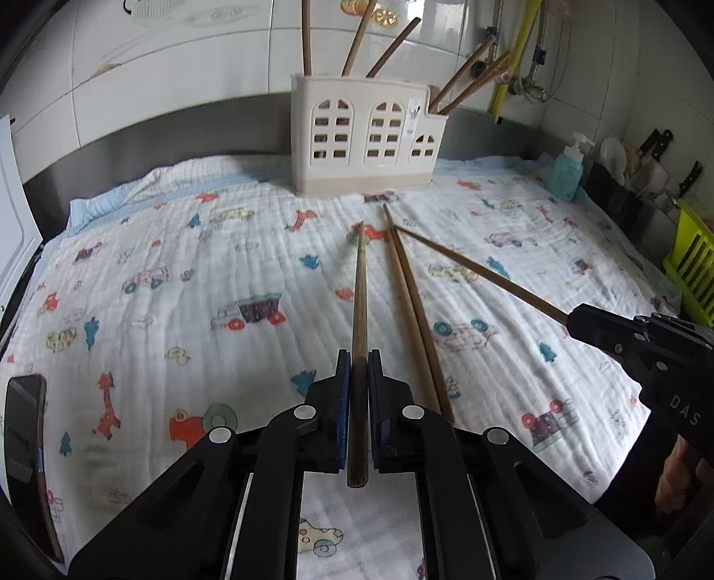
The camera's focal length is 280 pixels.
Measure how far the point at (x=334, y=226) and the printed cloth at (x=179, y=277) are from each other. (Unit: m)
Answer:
0.153
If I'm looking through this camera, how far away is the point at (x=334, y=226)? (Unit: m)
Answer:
0.263
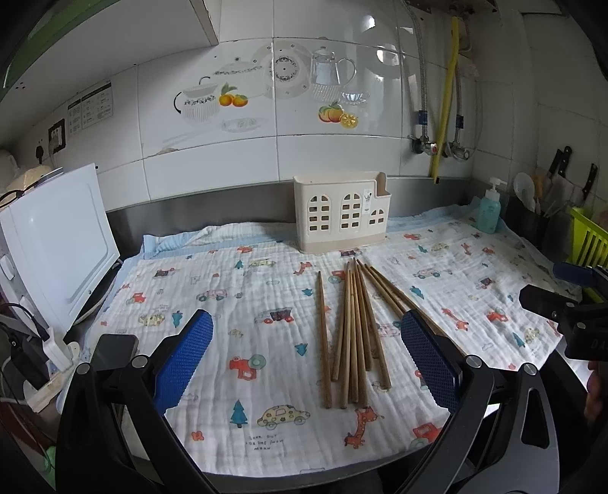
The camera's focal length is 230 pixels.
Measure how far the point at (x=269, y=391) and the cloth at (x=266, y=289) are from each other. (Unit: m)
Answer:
0.178
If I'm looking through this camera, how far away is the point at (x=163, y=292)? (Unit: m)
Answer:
0.354
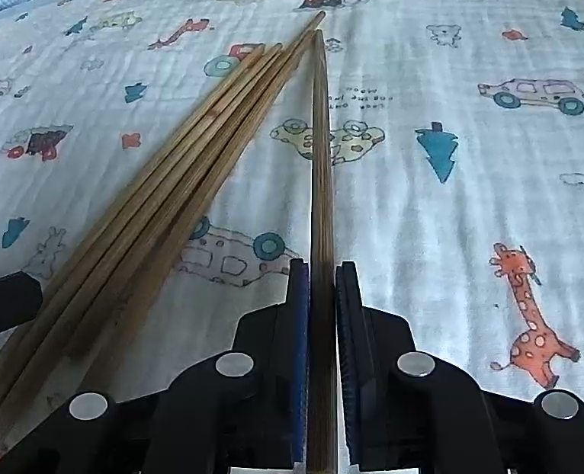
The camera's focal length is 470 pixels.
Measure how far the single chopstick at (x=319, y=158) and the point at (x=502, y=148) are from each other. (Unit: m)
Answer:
0.080
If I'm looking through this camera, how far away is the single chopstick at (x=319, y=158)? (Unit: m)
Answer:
0.170
